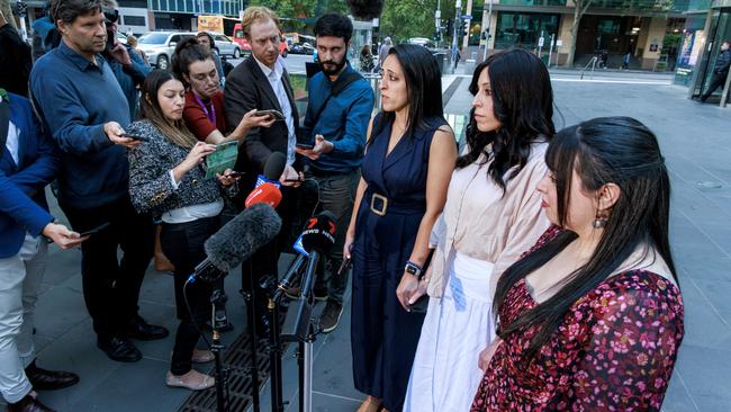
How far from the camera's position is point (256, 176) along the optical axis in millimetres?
3100

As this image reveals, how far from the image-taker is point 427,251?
2.26m

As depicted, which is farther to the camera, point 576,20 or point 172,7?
point 172,7

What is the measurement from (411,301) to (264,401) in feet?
3.67

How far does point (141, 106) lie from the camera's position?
8.28ft

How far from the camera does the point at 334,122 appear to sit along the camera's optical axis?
320 cm

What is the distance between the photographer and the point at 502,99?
6.31 ft

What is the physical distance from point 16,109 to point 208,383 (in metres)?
1.73

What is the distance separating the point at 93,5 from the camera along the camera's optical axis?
101 inches

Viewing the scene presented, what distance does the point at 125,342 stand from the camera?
304 centimetres

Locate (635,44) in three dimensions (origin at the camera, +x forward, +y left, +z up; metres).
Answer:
(37.44, -20.82, 12.42)

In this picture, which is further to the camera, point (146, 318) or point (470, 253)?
point (146, 318)

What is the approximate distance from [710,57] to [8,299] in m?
19.2

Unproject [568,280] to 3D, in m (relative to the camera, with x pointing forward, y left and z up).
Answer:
(1.36, -0.57, -0.21)

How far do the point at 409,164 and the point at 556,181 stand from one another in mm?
898

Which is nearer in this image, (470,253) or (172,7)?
(470,253)

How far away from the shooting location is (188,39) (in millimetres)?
2988

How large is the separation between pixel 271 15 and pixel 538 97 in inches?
73.3

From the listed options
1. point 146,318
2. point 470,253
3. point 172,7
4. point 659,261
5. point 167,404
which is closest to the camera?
point 659,261

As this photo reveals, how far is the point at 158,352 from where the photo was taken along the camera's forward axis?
3.12m

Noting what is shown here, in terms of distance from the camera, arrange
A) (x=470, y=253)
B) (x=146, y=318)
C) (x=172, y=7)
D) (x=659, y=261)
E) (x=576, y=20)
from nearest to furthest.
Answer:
(x=659, y=261) → (x=470, y=253) → (x=146, y=318) → (x=576, y=20) → (x=172, y=7)

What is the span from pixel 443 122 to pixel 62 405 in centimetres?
250

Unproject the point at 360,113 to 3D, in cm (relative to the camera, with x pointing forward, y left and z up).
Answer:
(315, 3, 60)
